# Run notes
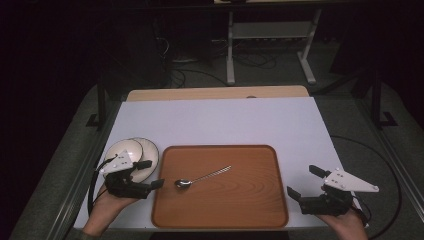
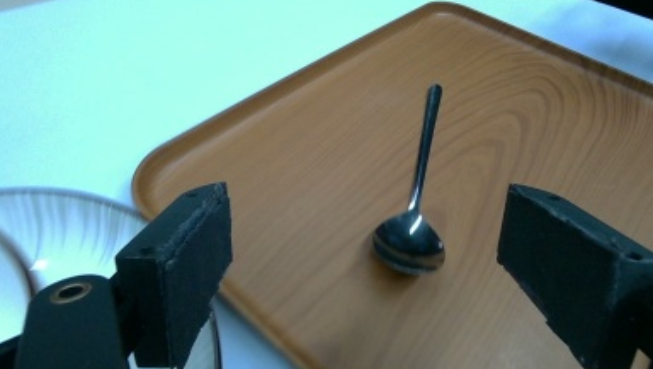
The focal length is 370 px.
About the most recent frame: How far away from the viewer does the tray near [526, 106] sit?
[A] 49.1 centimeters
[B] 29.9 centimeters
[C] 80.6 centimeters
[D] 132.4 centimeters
B
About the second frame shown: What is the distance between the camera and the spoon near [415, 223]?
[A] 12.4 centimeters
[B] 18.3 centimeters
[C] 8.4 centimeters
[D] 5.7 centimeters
B
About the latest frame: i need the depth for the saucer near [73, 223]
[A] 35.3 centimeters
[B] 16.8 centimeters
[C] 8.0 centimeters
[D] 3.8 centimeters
B
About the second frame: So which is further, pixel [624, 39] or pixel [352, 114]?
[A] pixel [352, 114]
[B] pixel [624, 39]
B
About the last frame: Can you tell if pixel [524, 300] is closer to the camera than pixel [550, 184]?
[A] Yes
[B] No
A
